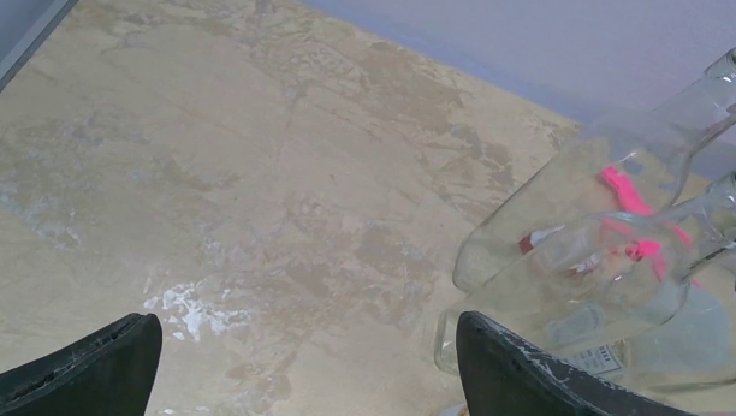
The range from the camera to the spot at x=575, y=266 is 30.2 centimetres.
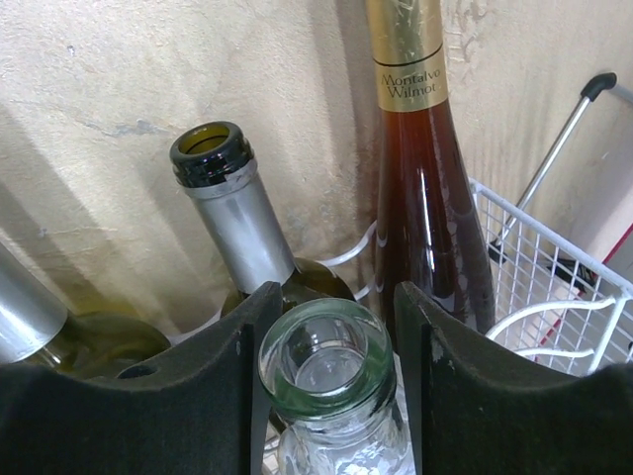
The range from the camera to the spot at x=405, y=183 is 20.1 centimetres.
